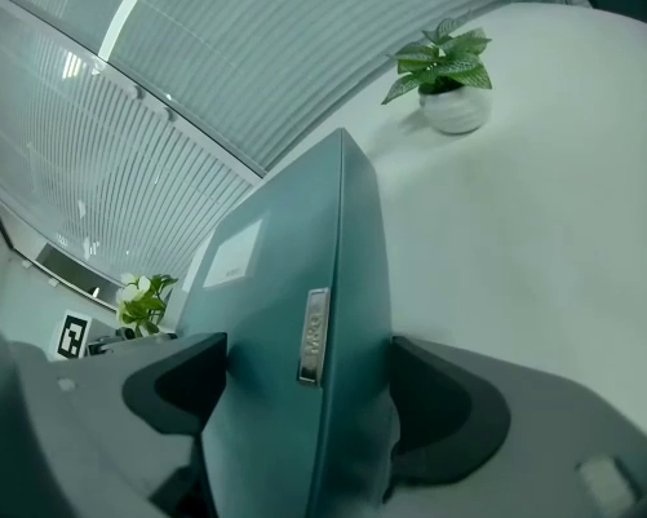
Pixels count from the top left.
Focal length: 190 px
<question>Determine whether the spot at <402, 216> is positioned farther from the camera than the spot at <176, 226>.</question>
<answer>Nope</answer>
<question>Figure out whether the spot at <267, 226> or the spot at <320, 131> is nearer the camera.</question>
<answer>The spot at <267, 226></answer>
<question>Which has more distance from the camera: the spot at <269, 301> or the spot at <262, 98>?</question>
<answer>The spot at <262, 98></answer>
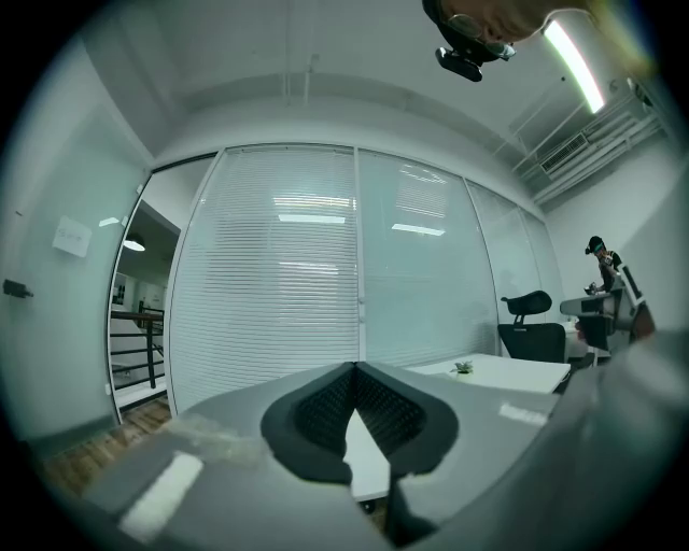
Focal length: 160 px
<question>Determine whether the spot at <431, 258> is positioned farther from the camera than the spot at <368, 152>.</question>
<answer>Nope</answer>
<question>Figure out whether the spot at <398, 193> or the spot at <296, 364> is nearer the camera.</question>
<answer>The spot at <296, 364></answer>
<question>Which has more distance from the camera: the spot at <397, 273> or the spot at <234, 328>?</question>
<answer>The spot at <397, 273></answer>
